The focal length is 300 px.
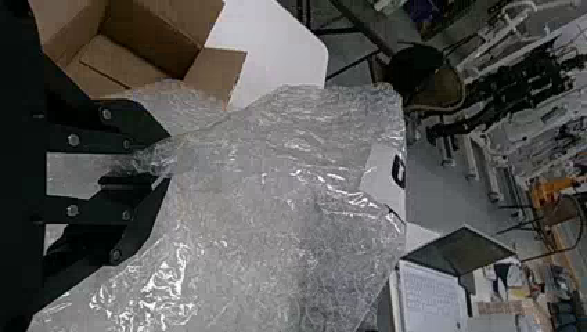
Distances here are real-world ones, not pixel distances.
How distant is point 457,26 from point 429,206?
2822mm

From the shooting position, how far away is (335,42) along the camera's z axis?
8.606ft

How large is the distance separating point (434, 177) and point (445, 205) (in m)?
0.29

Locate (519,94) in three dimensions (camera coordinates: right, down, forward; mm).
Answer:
(1916, -606, 2576)

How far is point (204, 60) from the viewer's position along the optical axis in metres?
0.46

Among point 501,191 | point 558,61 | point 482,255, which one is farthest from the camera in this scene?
point 501,191

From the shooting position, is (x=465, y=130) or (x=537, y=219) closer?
(x=465, y=130)

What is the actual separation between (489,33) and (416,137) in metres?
1.33

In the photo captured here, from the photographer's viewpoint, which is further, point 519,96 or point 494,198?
point 494,198

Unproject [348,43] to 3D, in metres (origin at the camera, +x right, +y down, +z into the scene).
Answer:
(0.456, -1.109, 2.742)

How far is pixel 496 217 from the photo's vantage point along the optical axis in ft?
12.09

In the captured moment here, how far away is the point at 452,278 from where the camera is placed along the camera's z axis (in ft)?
3.59

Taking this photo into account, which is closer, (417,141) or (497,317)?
(497,317)

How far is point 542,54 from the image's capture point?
2.32 m

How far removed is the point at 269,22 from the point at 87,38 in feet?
1.44

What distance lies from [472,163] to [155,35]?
383.5 cm

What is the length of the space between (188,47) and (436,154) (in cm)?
320.5

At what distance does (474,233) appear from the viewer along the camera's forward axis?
85.0 centimetres

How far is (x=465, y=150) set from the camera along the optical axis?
141.88 inches

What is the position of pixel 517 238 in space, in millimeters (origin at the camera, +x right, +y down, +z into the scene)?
(2862, 970, 3898)

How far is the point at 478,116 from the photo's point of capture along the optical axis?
283.1 centimetres

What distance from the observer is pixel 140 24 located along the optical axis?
460mm

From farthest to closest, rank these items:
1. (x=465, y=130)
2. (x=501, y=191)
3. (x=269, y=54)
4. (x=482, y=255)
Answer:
(x=501, y=191) → (x=465, y=130) → (x=482, y=255) → (x=269, y=54)
